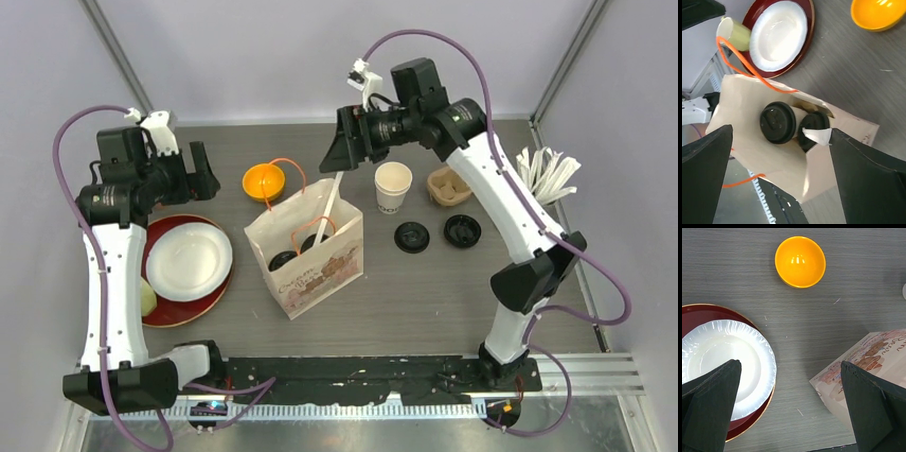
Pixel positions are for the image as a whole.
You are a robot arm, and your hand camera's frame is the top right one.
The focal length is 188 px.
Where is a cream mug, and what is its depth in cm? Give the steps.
Pixel: (732, 33)
Endpoints: (719, 23), (749, 43)
Apparent size = √((749 - 719)² + (43 - 23)²) = 36 px
True size ≈ 10.9 cm
Distance from the camera = focal length · true size / apparent size = 188 · 10.9 / 36 = 56.9 cm
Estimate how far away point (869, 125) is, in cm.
36.1
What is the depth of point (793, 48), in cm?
52.1
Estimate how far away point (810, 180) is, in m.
0.215
